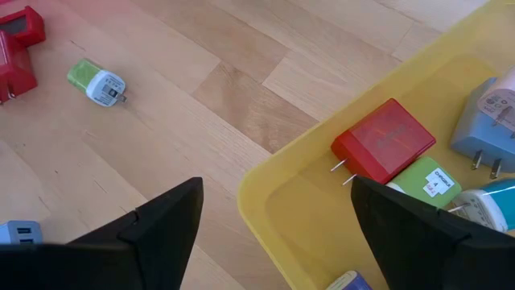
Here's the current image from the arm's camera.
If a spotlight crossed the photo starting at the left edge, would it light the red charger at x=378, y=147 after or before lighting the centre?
after
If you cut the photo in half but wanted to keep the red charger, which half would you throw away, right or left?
left
